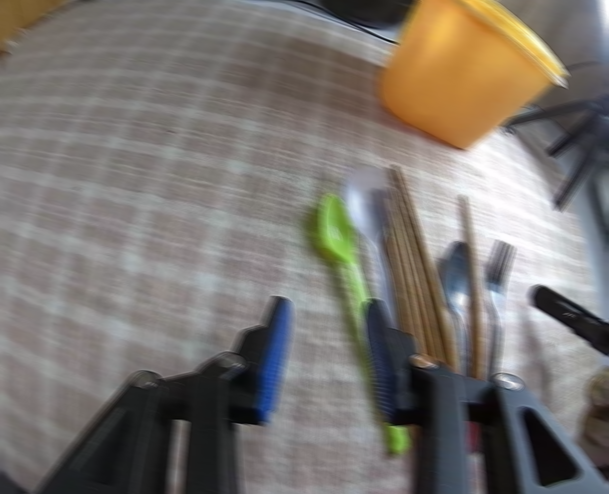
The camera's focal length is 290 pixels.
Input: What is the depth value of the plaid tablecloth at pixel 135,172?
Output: Around 163mm
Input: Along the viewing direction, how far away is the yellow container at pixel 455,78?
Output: Around 177mm
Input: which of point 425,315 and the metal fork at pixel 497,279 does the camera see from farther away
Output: The metal fork at pixel 497,279
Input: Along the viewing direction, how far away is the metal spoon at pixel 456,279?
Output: Around 193mm
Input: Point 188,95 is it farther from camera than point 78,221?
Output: Yes
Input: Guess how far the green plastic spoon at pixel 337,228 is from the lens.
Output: Around 179mm
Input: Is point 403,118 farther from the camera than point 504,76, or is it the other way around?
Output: Point 403,118
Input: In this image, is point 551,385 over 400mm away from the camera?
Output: No
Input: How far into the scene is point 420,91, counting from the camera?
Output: Around 204mm
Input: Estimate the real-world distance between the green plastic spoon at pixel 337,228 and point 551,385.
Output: Around 278mm
